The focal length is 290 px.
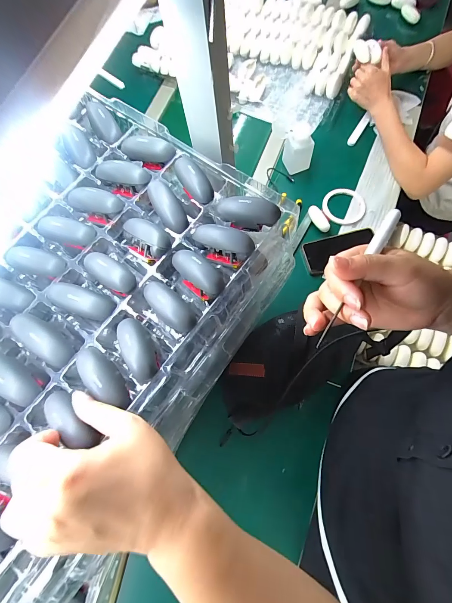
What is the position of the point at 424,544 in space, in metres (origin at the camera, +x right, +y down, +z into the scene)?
(0.127, 0.156, 0.189)

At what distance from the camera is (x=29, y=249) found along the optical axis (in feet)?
0.95

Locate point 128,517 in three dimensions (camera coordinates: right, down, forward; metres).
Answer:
(-0.062, 0.137, 0.186)

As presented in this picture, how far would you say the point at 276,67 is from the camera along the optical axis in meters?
0.80

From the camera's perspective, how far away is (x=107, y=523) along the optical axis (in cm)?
18.3

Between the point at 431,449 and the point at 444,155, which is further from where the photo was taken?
the point at 444,155

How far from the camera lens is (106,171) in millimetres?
323

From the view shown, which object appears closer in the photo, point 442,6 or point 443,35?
point 443,35

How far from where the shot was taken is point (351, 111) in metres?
0.73

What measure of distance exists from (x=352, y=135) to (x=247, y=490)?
82.7cm

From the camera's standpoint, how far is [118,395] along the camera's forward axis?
251 mm

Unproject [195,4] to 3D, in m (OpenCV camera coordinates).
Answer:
(-0.024, -0.227, 0.226)

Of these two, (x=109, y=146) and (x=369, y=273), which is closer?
(x=369, y=273)

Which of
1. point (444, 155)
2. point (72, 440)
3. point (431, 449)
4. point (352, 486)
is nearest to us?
point (431, 449)

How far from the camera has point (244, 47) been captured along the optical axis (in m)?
0.80

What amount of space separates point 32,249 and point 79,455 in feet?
0.67

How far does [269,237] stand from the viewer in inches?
11.73

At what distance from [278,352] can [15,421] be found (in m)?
0.43

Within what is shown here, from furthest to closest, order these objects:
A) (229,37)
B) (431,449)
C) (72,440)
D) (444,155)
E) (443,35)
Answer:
1. (229,37)
2. (443,35)
3. (444,155)
4. (72,440)
5. (431,449)

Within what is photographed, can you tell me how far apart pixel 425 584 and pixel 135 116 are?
1.574ft

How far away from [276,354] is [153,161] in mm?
396

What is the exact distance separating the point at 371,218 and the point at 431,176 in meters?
0.15

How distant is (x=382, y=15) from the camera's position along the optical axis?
0.83 meters
